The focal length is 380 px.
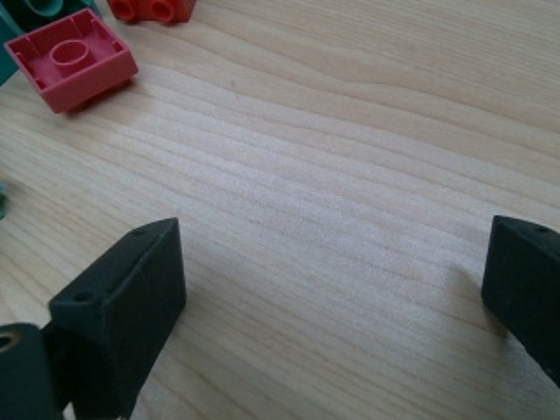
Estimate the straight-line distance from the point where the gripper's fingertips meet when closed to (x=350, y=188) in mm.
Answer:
16

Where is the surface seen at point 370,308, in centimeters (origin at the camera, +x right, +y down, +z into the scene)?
(2.4, 2.6, 9.9)

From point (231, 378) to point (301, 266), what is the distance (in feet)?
0.109

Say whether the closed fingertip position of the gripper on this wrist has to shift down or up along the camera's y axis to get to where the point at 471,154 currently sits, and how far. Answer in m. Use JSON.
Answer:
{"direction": "up", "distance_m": 0.025}

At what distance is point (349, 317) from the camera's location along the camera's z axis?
0.098 metres

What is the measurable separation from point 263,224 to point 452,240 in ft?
0.180

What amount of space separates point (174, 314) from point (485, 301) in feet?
0.255

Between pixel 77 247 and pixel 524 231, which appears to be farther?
pixel 77 247

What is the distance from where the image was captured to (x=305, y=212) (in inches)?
4.47

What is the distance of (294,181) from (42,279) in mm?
76

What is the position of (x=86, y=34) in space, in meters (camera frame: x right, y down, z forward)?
(-0.071, -0.065, 0.143)

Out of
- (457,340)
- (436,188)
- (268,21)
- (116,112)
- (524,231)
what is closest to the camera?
(524,231)

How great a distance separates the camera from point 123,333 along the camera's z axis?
2.43 inches

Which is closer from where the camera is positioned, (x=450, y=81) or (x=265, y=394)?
(x=265, y=394)

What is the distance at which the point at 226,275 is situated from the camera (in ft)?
0.345

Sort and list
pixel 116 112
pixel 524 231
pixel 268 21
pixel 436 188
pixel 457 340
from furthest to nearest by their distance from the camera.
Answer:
pixel 268 21, pixel 116 112, pixel 436 188, pixel 457 340, pixel 524 231

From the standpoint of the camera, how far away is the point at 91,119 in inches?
5.33

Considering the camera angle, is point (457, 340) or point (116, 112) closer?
point (457, 340)

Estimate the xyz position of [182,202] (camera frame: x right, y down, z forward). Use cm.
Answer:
(-2.9, -0.2, 11.7)

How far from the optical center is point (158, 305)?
0.074 meters

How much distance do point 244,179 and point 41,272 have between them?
2.45 inches

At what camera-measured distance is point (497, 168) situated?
0.387 feet

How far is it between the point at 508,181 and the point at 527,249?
0.054 meters

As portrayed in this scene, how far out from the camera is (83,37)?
143mm

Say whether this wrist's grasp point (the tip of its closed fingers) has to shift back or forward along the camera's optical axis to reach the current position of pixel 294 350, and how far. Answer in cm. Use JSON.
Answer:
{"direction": "back", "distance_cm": 1.7}

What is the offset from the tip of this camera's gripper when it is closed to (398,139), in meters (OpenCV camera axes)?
(0.025, -0.030, 0.014)

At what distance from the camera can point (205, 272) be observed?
0.348ft
